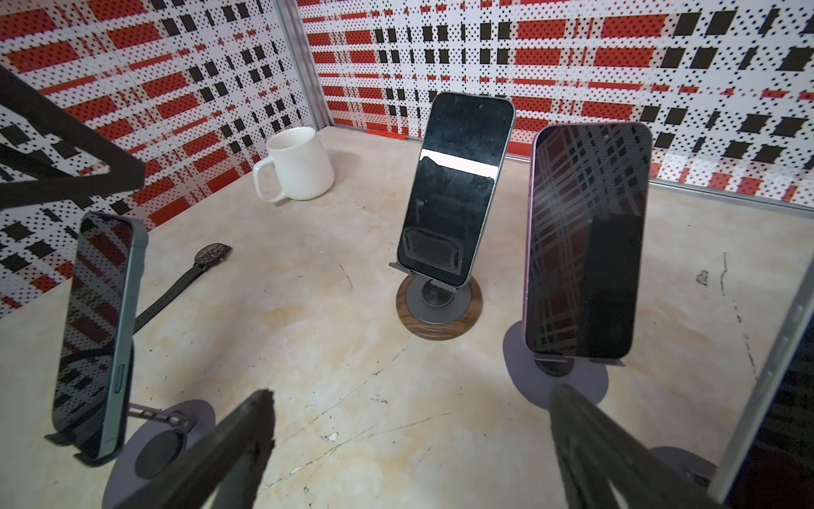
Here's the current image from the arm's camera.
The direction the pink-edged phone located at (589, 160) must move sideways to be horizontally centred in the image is left.
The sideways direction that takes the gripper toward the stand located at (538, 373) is right.
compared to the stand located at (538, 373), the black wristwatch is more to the left in this shot.
